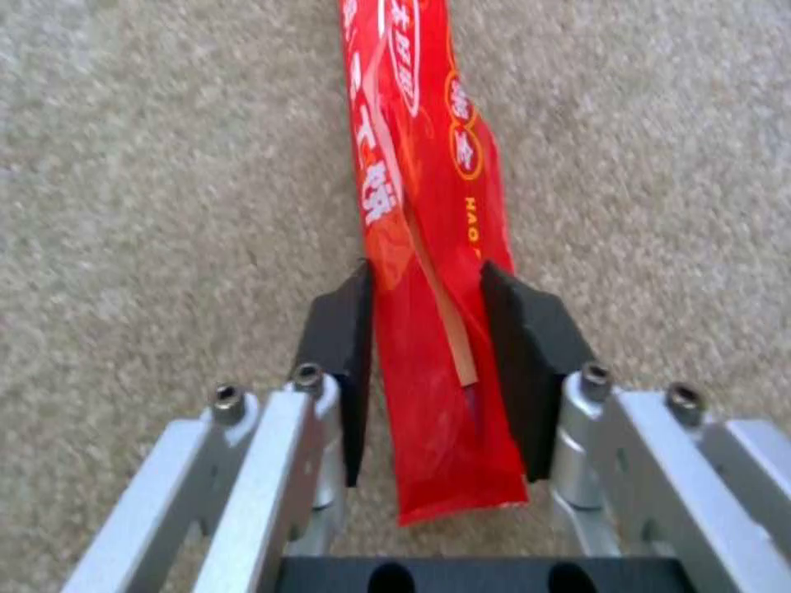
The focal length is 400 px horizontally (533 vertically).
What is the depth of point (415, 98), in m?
0.13
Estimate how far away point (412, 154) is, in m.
0.12
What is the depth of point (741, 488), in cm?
6.6
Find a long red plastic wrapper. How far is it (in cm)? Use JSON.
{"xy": [429, 188], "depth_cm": 12.4}
